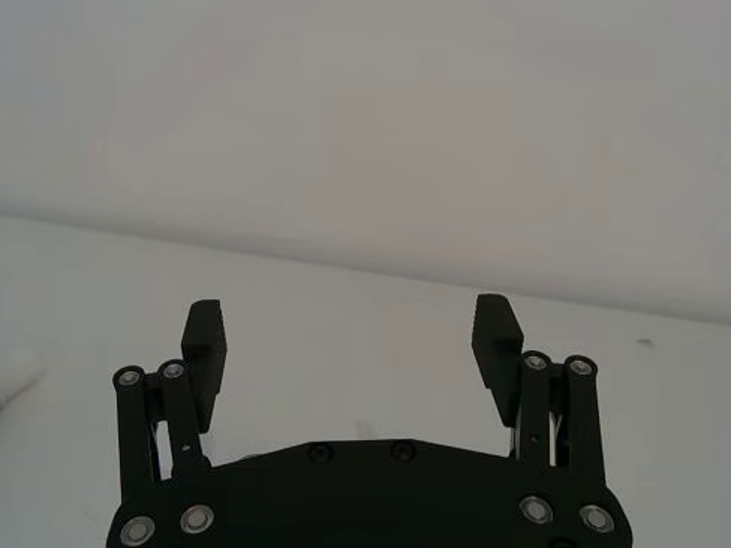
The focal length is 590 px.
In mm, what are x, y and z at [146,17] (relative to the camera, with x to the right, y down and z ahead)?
(-138, -162, 354)

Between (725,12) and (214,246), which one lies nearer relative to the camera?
(725,12)

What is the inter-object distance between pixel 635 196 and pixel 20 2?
0.416 m

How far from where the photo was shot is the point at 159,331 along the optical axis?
328mm

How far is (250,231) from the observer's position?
1.429 ft

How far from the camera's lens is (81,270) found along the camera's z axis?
1.206 ft

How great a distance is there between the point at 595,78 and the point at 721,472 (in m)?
0.218

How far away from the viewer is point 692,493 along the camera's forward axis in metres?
0.284

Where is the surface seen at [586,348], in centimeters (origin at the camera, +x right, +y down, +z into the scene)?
(13.1, 4.4, 36.2)

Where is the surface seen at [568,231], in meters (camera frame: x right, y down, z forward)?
(0.136, -0.029, 0.403)

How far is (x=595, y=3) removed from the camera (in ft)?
1.057

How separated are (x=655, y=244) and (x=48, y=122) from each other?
16.85 inches

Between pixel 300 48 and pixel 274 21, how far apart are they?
0.022 m

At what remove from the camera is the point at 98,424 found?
274 millimetres

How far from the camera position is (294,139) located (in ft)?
1.280

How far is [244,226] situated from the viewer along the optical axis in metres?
0.434

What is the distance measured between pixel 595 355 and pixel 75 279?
32.0 centimetres

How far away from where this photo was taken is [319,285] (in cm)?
37.5

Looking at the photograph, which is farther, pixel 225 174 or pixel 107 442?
pixel 225 174

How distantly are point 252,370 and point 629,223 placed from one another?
261mm
